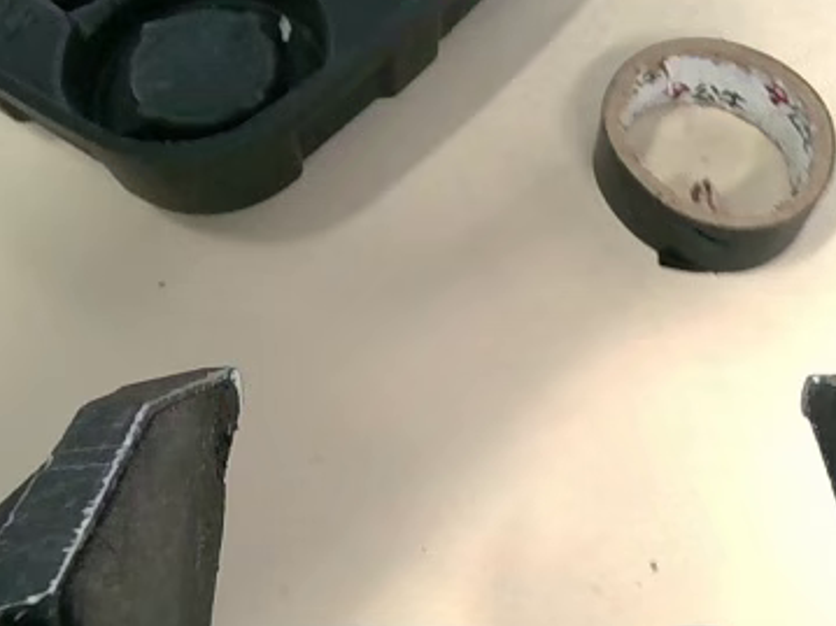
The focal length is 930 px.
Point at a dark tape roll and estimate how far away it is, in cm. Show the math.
Position in the image: (690, 226)
Edges: (600, 138), (830, 174)
Span in the image = √((830 - 600)² + (174 - 138)²) = 233 px
True span ≈ 5.0 cm
Depth = focal length × true span / span in the image = 930 × 5.0 / 233 = 20.0 cm
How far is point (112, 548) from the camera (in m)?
0.066
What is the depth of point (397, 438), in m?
0.192
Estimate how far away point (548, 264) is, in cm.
20.8
